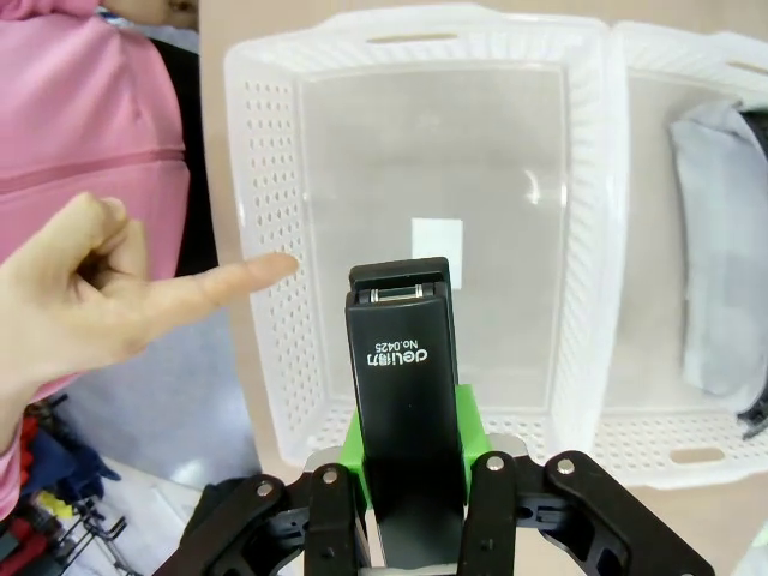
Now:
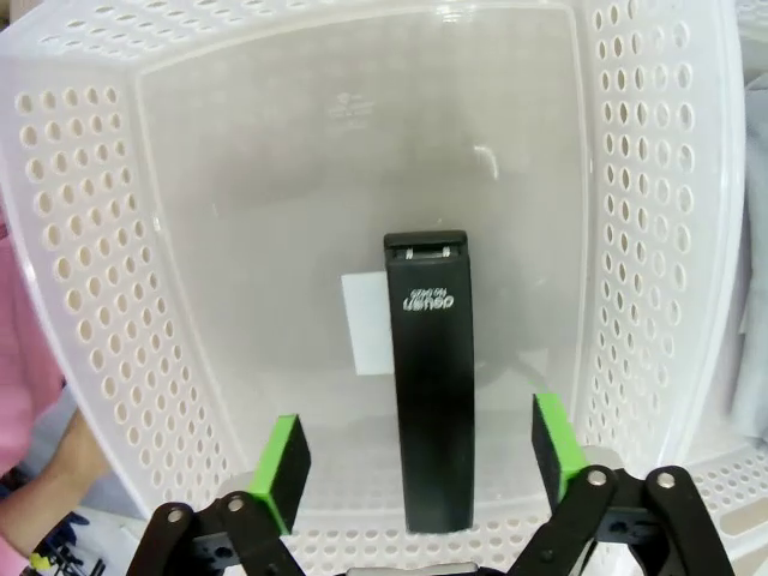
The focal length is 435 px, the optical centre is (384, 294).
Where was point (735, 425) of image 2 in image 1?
[685, 376]
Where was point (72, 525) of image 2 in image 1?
[103, 479]
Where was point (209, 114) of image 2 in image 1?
[344, 113]
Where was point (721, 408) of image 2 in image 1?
[676, 360]
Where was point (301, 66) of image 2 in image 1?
[402, 93]
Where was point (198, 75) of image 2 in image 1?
[340, 89]
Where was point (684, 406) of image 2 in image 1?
[604, 301]
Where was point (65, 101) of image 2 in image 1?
[264, 89]
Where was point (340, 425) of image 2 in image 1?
hidden
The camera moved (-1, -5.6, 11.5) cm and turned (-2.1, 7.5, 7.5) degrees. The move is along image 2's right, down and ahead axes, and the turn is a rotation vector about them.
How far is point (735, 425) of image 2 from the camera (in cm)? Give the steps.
Match in image 1: (685, 376)
Lens distortion: too large to triangulate
Depth by eye ≈ 19.6 cm
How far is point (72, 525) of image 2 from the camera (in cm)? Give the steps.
Match in image 1: (103, 479)
Lens distortion: too large to triangulate
Depth by eye ≈ 188.3 cm
